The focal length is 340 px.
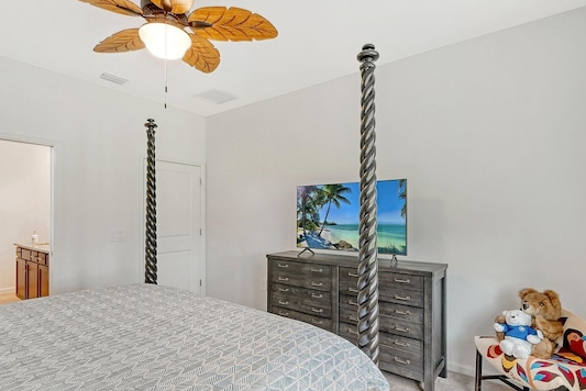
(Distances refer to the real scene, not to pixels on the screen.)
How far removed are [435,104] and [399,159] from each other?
54cm

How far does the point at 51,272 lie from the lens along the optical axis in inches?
125

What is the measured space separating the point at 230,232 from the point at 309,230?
59.1 inches

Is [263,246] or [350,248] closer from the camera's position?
[350,248]

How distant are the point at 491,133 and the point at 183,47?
2329mm

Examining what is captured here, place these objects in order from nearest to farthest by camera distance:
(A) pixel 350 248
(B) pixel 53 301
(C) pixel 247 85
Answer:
(B) pixel 53 301 < (A) pixel 350 248 < (C) pixel 247 85

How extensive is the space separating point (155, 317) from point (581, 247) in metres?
2.76

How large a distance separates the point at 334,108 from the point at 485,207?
1.69m

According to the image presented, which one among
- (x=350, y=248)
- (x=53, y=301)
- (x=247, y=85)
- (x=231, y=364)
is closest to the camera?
(x=231, y=364)

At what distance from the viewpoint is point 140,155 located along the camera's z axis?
394cm

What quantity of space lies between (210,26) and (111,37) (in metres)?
0.65

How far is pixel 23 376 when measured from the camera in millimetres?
1079

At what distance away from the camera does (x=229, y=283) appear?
4389 millimetres

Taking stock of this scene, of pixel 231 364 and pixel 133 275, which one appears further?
pixel 133 275

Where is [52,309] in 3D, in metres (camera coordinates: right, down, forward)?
(-1.38, 0.65, 1.85)

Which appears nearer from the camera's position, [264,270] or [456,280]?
[456,280]

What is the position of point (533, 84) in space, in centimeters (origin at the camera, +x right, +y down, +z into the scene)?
(174, -81, 259)

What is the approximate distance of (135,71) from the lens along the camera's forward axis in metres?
3.32

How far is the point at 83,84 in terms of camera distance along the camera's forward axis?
137 inches

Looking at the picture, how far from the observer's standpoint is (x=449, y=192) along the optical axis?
2.87 m

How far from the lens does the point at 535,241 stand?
2522 mm

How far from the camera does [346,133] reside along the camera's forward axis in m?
3.50

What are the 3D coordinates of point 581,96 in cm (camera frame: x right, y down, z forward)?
(195, -67, 243)
